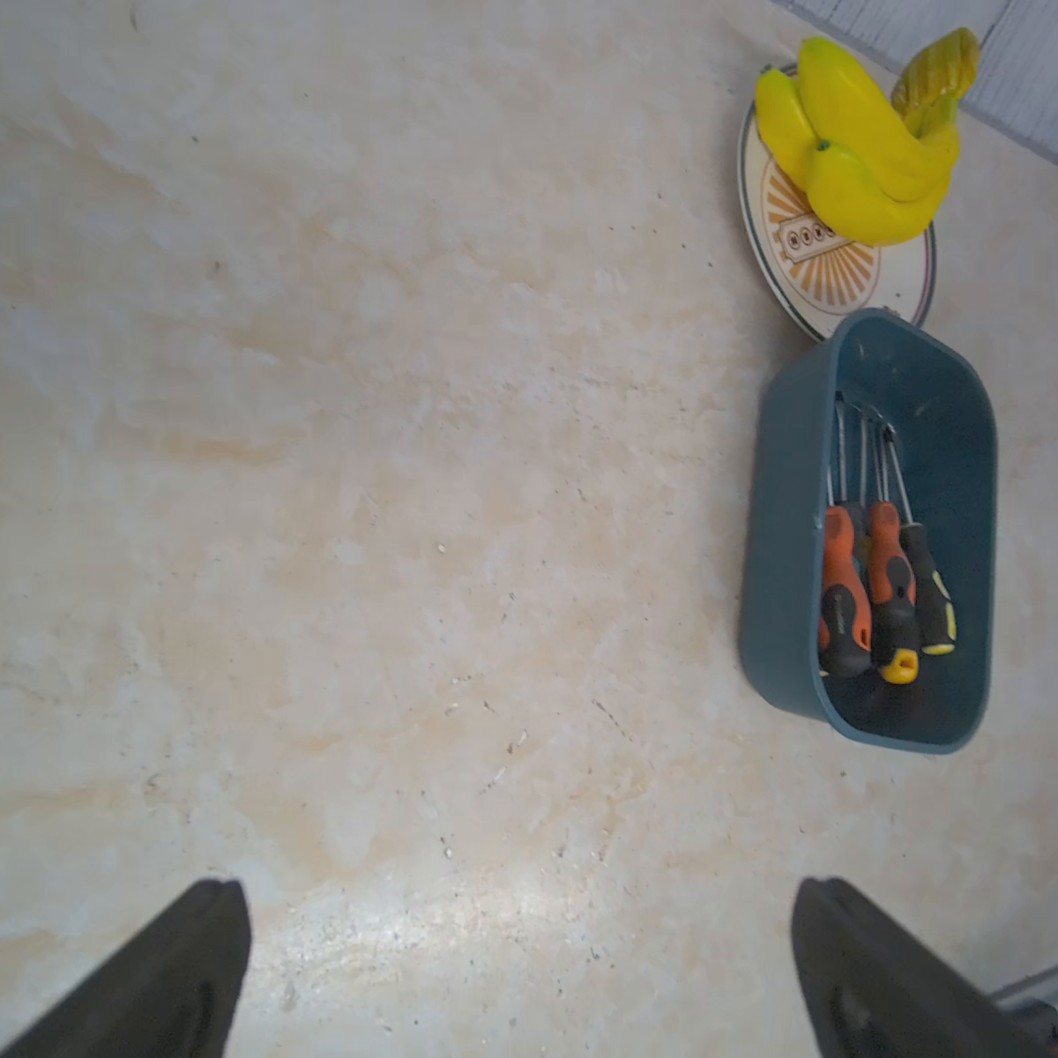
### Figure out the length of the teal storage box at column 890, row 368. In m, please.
0.249 m

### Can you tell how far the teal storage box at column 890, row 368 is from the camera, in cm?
40.8 cm

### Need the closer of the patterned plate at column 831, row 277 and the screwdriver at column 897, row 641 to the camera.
the screwdriver

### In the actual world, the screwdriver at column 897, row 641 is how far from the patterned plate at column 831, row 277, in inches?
9.7 in

